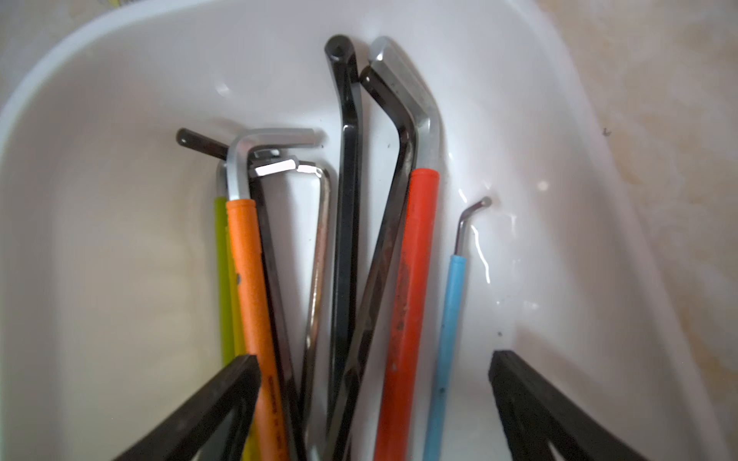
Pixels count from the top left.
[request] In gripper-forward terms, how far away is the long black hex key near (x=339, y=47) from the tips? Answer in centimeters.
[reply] 6.7 cm
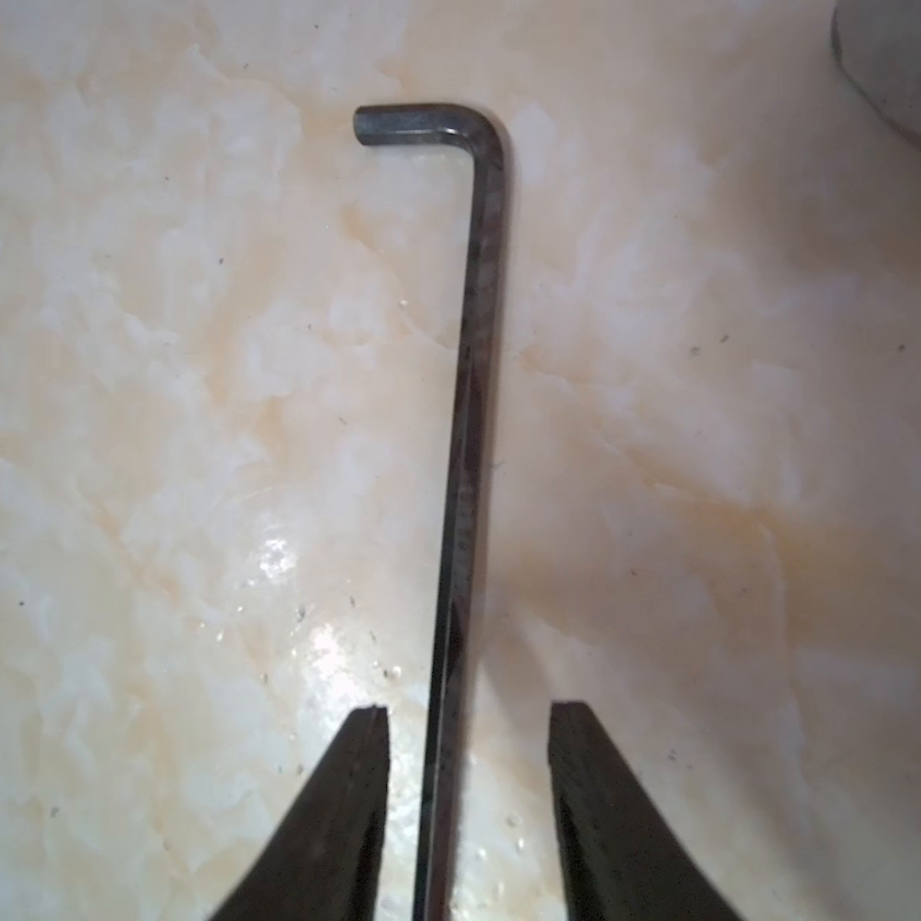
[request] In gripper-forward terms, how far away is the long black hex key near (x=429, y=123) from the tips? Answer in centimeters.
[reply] 10.0 cm
